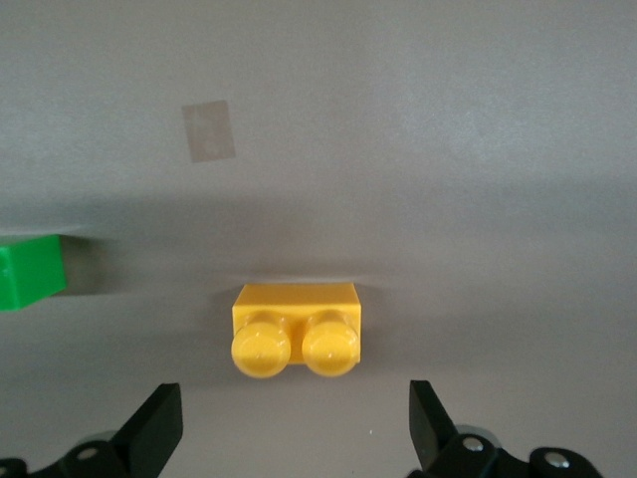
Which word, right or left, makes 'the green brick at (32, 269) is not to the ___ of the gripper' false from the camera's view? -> left
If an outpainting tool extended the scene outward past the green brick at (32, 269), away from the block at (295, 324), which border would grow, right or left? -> left
